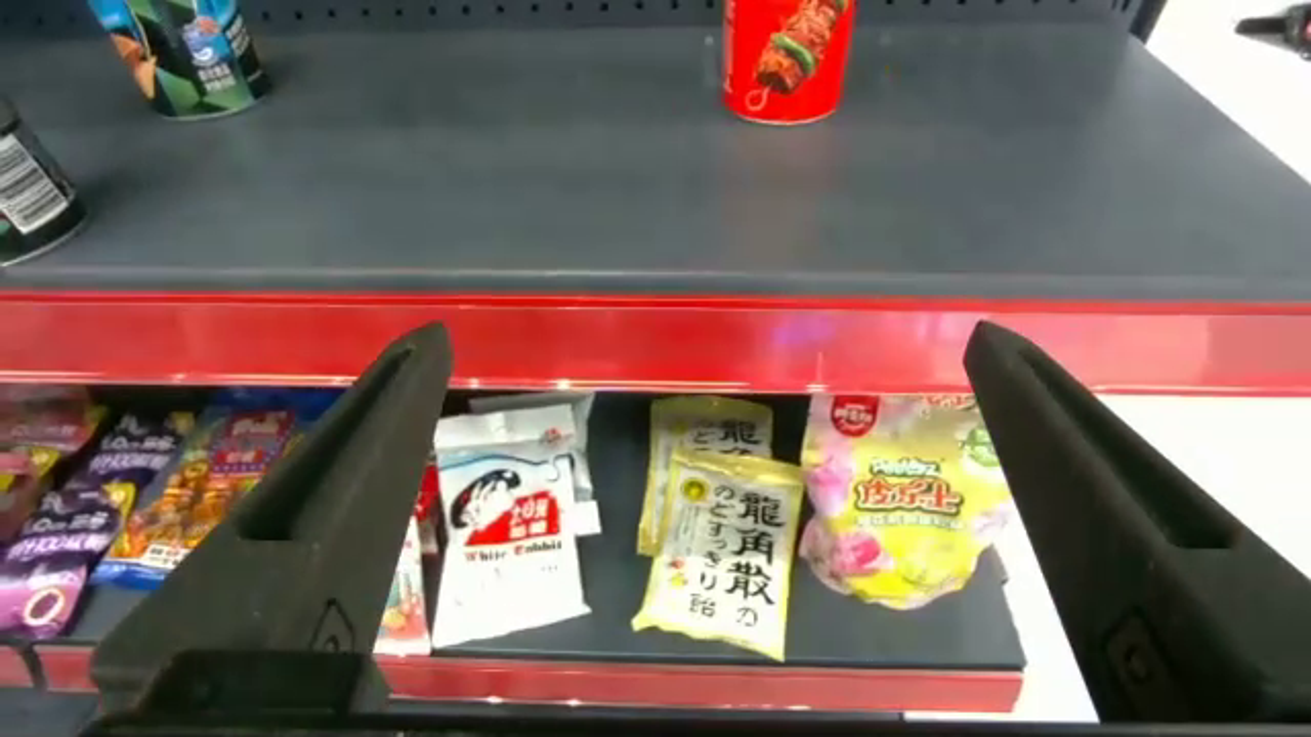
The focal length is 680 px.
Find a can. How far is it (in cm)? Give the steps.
Position in the image: (785, 33)
Edges: (726, 62), (844, 62)
Size in pixels = 844 - 726 = 118 px
Actual size ~ 6.2 cm
Depth = focal length * actual size / size in pixels = 680 * 6.2 / 118 = 35.7 cm
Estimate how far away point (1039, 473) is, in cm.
10.2
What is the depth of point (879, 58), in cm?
43.3
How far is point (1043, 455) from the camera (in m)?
0.100
